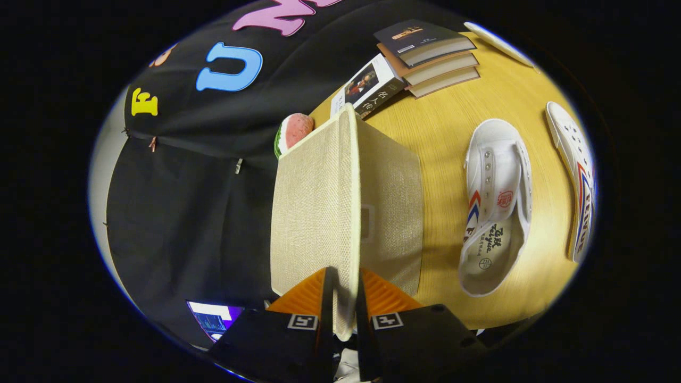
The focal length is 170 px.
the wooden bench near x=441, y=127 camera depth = 25cm
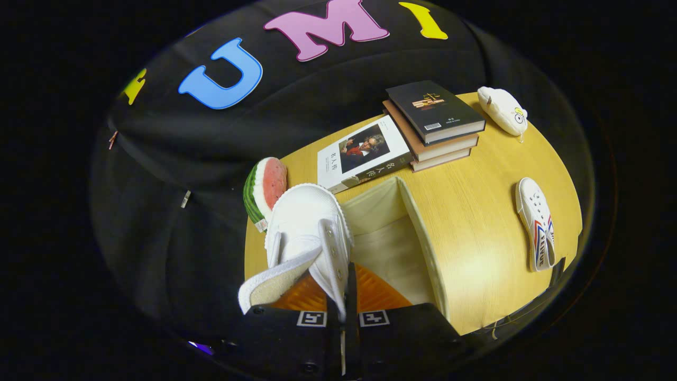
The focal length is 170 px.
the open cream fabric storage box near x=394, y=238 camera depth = 35cm
